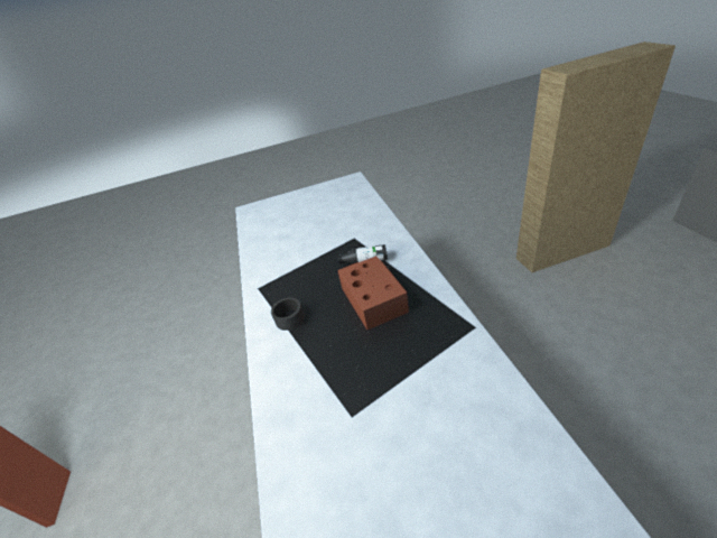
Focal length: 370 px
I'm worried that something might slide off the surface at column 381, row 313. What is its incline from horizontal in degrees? 90 degrees
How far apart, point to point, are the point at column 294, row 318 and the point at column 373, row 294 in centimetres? 24.6 cm
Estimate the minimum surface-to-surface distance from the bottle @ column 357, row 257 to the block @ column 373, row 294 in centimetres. 5.1 cm
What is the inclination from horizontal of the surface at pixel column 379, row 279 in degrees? 0 degrees
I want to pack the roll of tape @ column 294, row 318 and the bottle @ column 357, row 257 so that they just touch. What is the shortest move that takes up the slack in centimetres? 21.7 cm
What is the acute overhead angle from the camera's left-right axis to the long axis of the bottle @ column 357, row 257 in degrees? 3 degrees
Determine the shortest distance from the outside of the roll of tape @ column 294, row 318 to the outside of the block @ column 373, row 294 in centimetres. 14.5 cm
